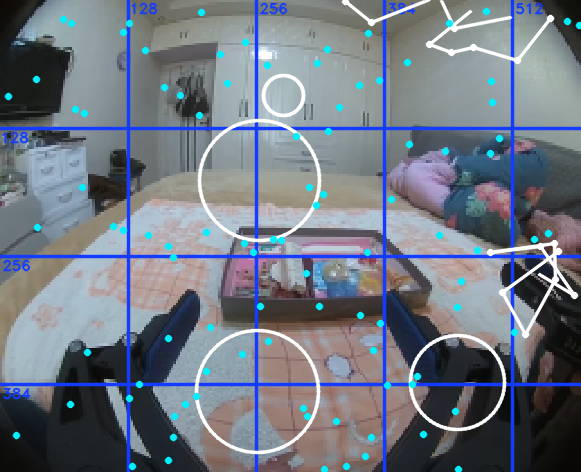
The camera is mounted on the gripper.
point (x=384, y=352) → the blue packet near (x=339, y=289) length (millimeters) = 124
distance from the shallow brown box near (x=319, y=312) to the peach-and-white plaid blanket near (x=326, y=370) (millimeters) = 80
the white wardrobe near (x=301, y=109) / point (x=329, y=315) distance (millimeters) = 2764
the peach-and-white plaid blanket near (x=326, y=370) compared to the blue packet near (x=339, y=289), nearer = peach-and-white plaid blanket
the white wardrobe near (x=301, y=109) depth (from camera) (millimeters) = 2497
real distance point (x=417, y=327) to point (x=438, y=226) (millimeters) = 734
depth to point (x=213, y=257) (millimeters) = 395
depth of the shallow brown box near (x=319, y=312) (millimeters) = 263
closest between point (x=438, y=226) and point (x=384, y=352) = point (x=384, y=352)
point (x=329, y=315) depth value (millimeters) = 268
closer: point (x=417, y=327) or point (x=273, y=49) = point (x=417, y=327)
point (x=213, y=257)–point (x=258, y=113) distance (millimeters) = 2548
